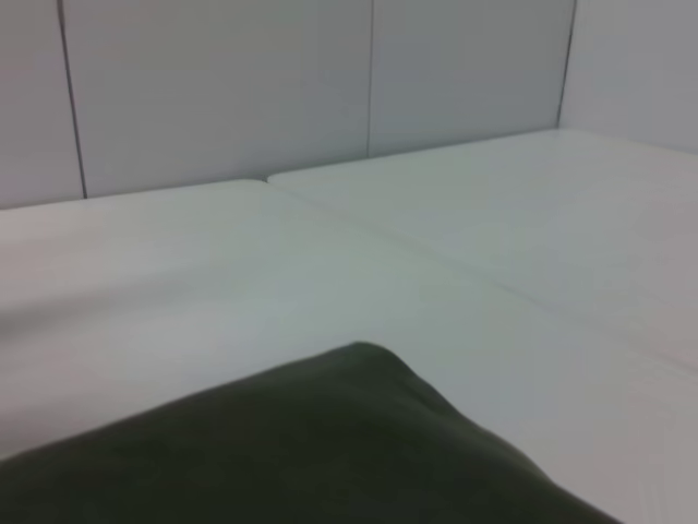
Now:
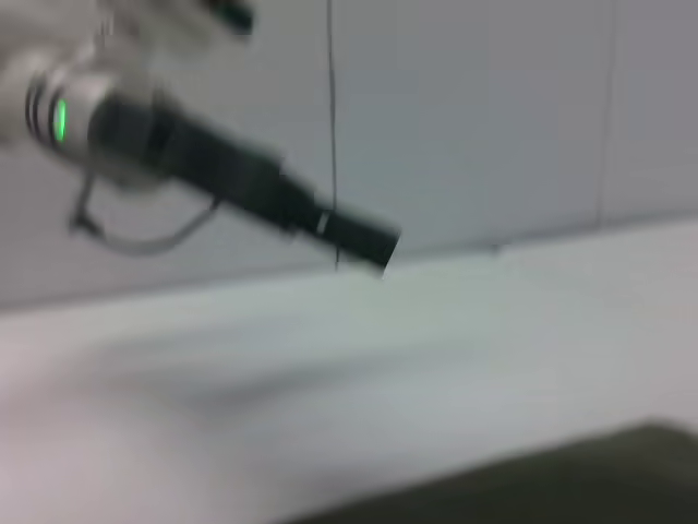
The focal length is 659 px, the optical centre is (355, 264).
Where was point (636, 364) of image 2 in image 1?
[383, 264]
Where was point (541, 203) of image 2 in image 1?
[316, 101]
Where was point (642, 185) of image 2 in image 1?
[416, 84]
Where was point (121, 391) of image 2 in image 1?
out of view
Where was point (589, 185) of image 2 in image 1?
[364, 82]
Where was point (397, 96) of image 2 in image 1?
out of view
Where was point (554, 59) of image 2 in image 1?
out of view
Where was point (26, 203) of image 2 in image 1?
out of view
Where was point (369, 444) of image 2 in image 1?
[83, 371]
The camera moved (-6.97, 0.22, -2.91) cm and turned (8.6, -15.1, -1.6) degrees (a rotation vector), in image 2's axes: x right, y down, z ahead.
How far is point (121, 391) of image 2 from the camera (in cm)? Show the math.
Same point in image 1: out of view, so can't triangulate
Depth by eye ≈ 56.9 cm
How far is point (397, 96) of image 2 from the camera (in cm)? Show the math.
Same point in image 1: out of view, so can't triangulate
Depth by eye ≈ 80.9 cm
